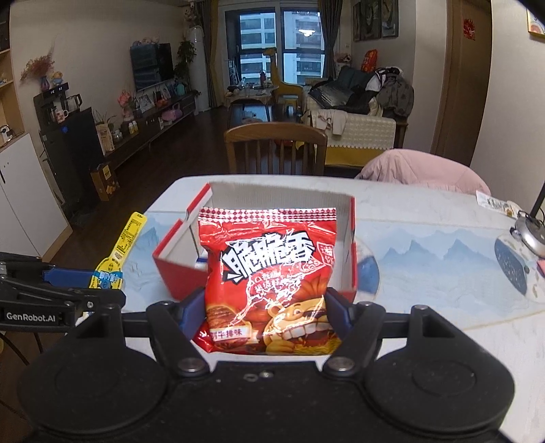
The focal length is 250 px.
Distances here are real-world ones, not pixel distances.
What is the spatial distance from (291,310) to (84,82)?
306.1 centimetres

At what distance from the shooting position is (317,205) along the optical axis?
45.4 cm

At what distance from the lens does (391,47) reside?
1.789 metres

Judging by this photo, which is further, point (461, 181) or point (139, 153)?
point (139, 153)

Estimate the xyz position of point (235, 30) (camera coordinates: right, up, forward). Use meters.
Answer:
(-0.615, 3.847, 3.675)

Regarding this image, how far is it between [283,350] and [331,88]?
2817 mm

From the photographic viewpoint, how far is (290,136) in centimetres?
102.3

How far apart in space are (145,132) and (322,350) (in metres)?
3.319

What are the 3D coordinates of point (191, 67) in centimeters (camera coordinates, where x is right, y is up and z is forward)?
(-135.4, 293.1, 367.5)

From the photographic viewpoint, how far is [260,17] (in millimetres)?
3481

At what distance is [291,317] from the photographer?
0.411 ft

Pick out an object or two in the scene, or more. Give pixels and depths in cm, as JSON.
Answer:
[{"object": "red snack bag", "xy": [268, 272], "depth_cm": 13.8}]

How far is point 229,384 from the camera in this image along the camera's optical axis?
5.0cm

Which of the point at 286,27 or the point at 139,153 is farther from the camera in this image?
the point at 286,27

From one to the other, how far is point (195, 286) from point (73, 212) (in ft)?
7.399

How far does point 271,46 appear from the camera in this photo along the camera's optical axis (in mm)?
3866

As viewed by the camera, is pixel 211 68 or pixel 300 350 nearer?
pixel 300 350

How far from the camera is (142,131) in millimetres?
2687
